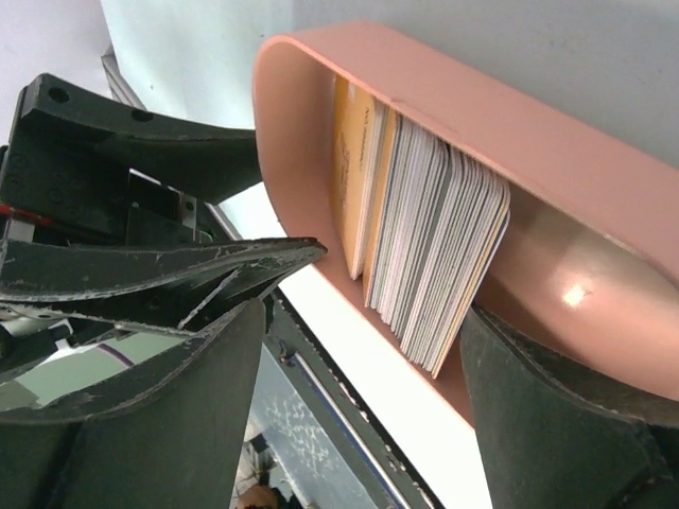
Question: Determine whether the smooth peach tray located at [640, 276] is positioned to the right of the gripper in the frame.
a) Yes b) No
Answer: a

